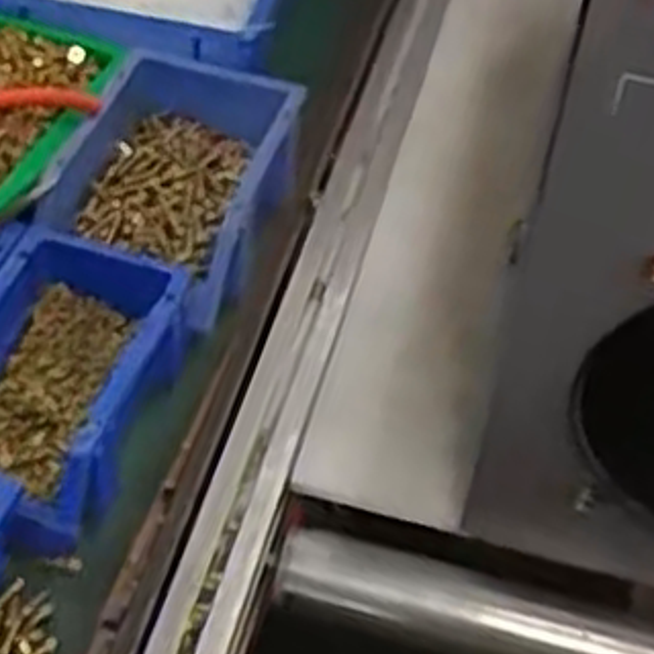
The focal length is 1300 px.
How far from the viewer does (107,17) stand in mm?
877

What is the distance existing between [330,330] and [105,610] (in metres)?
0.250

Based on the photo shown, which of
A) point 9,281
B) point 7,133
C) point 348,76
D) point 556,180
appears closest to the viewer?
point 556,180

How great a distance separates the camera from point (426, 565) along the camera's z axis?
73.6cm

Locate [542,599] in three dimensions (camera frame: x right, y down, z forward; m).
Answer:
(0.115, 0.146, 0.717)

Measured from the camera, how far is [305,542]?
2.417 ft

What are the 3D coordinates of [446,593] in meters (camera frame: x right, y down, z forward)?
(0.065, 0.145, 0.726)

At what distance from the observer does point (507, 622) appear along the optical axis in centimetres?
71.7

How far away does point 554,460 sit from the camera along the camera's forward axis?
659 mm

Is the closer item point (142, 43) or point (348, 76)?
point (142, 43)

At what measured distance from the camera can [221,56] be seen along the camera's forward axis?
2.845 ft

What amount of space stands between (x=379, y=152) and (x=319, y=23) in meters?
0.195

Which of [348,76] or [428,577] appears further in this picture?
[348,76]

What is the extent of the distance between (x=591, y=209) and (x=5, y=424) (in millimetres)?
333

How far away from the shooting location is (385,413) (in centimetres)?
78.3

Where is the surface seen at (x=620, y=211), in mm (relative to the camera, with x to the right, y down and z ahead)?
(124, -49, 558)

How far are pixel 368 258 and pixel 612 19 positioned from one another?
0.378 metres

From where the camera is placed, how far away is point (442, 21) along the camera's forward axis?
1.082 m

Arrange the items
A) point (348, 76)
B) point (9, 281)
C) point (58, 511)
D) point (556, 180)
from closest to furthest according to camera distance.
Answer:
point (556, 180) < point (58, 511) < point (9, 281) < point (348, 76)

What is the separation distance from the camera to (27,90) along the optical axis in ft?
2.653

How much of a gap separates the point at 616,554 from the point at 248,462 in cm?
20.8

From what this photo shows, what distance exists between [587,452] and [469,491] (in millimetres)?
110

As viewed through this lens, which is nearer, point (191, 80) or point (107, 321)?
point (107, 321)
